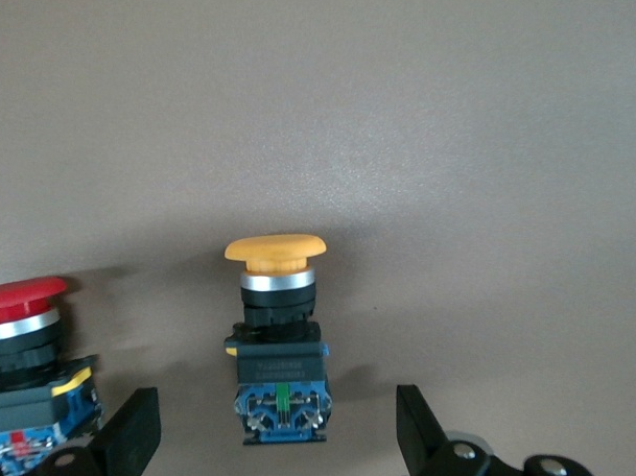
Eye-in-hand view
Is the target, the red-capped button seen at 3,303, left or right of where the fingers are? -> Left.
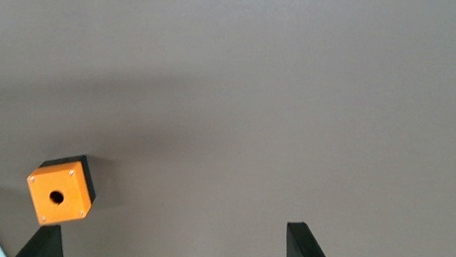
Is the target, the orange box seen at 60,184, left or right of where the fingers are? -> Left.
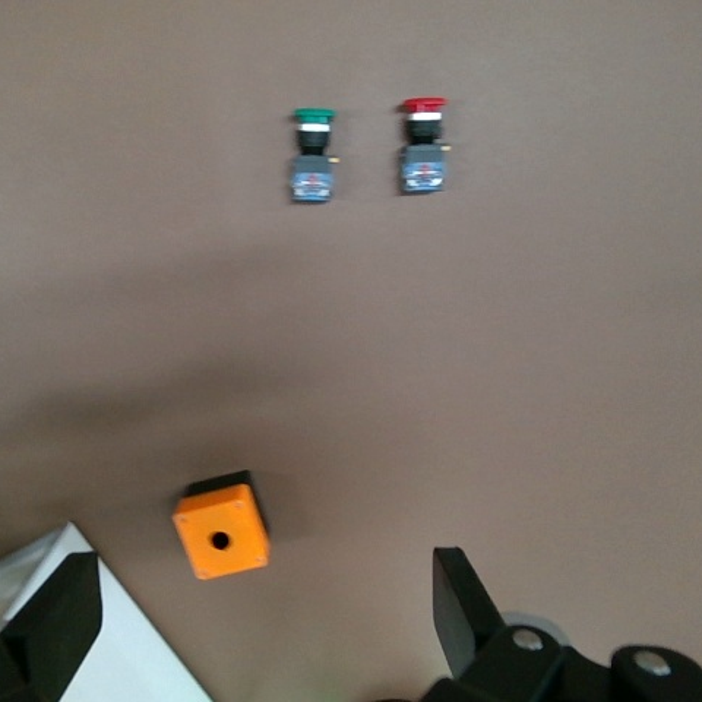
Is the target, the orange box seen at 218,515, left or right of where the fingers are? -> Left.
